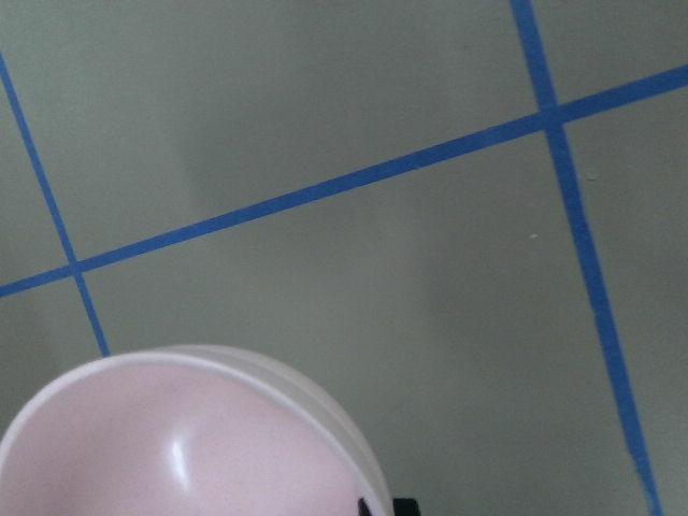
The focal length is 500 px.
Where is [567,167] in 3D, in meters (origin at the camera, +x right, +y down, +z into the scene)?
(0.125, -0.050, 0.277)

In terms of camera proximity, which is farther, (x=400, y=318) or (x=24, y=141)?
(x=24, y=141)

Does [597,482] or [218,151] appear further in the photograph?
[218,151]

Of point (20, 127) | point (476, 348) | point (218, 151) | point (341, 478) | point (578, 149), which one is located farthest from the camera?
point (20, 127)

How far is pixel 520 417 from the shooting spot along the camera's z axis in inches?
12.35

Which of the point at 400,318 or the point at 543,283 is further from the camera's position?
the point at 400,318

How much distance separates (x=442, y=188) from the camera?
11.98 inches

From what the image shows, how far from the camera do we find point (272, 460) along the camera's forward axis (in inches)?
7.45

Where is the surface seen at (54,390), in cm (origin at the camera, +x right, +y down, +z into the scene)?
(-9.6, 4.4, 16.3)

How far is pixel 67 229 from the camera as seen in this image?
1.390ft

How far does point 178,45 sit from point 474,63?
206 mm

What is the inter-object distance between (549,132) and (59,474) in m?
0.280

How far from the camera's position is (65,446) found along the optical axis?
0.577 feet

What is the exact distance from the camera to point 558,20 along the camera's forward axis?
26.4 centimetres

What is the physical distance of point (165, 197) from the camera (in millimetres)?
381

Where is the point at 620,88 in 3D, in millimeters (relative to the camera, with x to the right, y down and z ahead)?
(146, -88, 260)

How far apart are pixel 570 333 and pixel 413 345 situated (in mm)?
96

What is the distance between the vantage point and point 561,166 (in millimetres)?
278

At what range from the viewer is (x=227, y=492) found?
0.194 meters

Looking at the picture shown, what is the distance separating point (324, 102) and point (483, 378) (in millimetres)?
205

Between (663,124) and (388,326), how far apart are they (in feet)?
0.641

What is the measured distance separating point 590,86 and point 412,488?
282mm

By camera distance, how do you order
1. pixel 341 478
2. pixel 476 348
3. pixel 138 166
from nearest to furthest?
pixel 341 478
pixel 476 348
pixel 138 166
